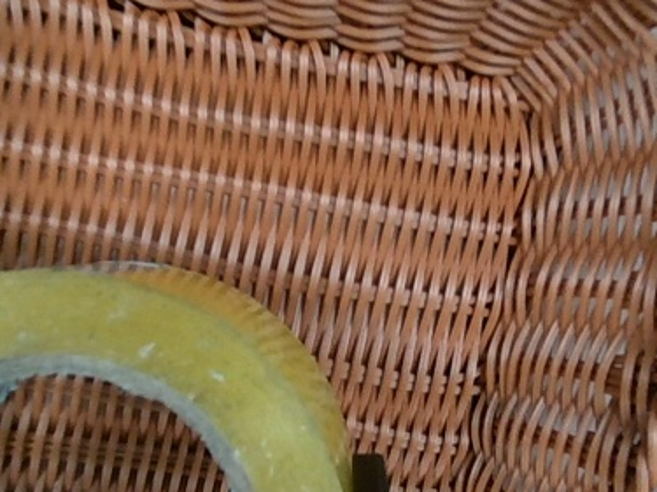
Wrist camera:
Q1. Is it the spot at column 282, row 435 or the spot at column 135, row 454 that's farther from the camera?
A1. spot at column 135, row 454

Q2. depth of the spot at column 577, row 83
Answer in inches. Just the number.
A2. 7.5

Q3. The spot at column 379, row 354 is it farther from camera than the spot at column 149, row 333?
A3. yes

Q4. which of the spot at column 442, row 247 and the spot at column 6, row 380 does the camera see from farther away
A4. spot at column 442, row 247

Q5. What's the length of the vector from the spot at column 282, row 435 to the spot at column 135, row 454, in inches? Just the number.
A5. 4.2

Q6. How far off is the spot at column 379, row 354 from the spot at column 149, row 333, in inches? Just the number.
A6. 4.0

